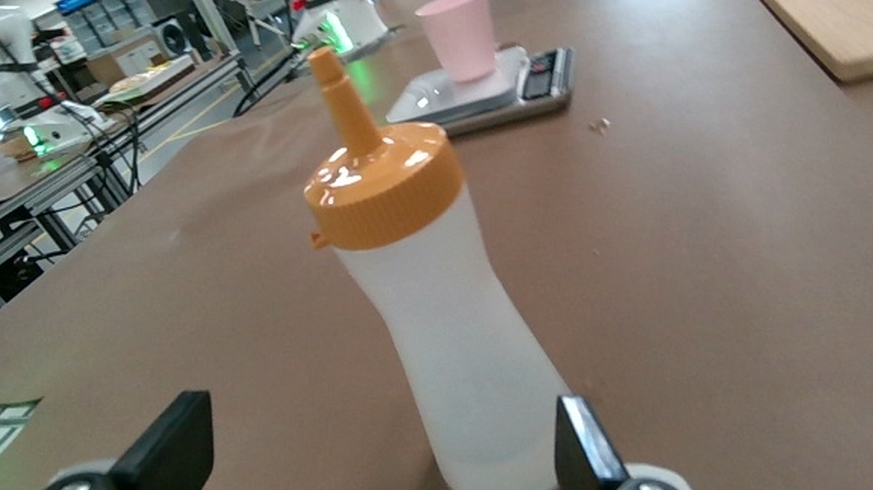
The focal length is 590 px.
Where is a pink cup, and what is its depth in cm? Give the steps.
Pixel: (456, 20)
Opposite edges: (433, 47), (491, 27)
Size in pixels = sqrt((491 - 433)**2 + (47 - 27)**2) = 61 px
Actual size ~ 6.5 cm
Distance = focal length * actual size / size in pixels = 590 * 6.5 / 61 = 62.9 cm
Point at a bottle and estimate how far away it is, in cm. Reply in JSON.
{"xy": [388, 198], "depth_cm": 17.9}
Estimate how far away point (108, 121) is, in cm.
165.9
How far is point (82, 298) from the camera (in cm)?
61.6
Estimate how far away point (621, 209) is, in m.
0.397
